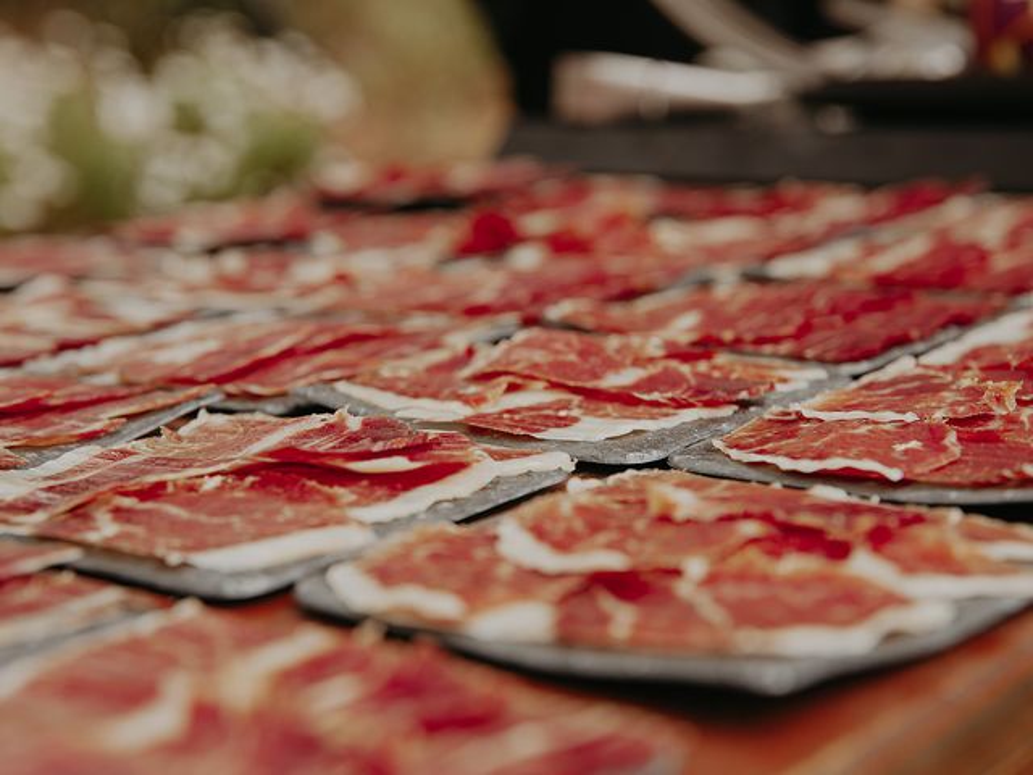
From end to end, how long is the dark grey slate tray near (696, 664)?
~20.9 centimeters.
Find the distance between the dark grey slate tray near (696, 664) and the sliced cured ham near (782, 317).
~51.4 centimeters.
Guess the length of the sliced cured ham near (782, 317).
~23.1 centimeters.
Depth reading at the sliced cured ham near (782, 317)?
~113.6 centimeters.
